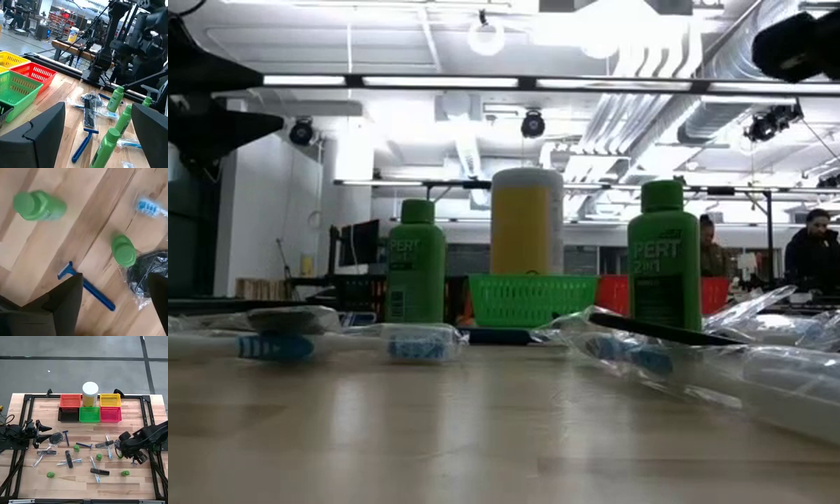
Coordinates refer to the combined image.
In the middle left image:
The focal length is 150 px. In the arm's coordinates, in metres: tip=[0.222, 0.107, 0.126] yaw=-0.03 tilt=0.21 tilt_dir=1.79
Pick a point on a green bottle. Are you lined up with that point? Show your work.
Green bottle: at (123, 250)
Going straight down, the gripper lands at: (116, 263)
Offset right in the picture ≈ 0.007 m
Offset up in the picture ≈ 0.013 m
Picture right, in the arm's axes = (cos(yaw), sin(yaw)) = (cos(-0.03), sin(-0.03)) = (1.000, -0.030)
Picture up, in the arm's axes = (-sin(yaw), cos(yaw)) = (0.030, 1.000)
Move = offset right · picture right + offset up · picture up = 0.007 · (1.000, -0.030) + 0.013 · (0.030, 1.000) = (0.007, 0.013) m
Target = tip + move = (0.222, 0.107) + (0.007, 0.013) = (0.229, 0.120) m
Length of the move = √(0.007² + 0.013²) = 0.015 m
Lined up (within 0.02 m)? 0.015 < 0.02, so yes
